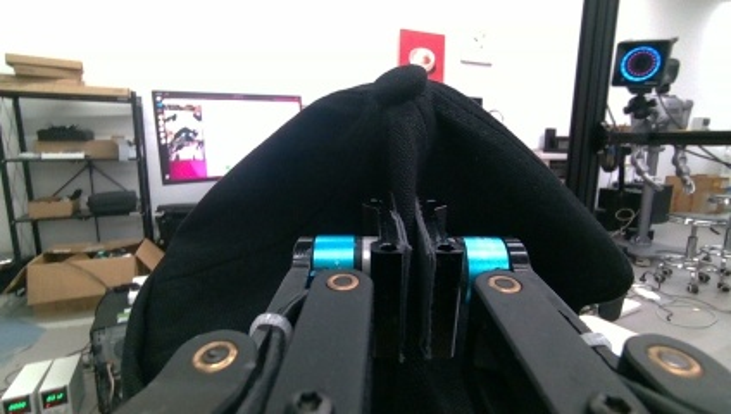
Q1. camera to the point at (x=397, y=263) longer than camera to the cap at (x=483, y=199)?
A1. No

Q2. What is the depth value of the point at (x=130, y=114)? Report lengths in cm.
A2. 264.4 cm

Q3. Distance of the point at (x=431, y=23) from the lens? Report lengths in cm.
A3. 321.4 cm

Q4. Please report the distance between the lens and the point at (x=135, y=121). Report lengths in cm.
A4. 253.2 cm

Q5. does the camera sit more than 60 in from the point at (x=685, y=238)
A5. Yes

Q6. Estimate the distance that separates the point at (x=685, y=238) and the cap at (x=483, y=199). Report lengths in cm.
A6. 443.6 cm

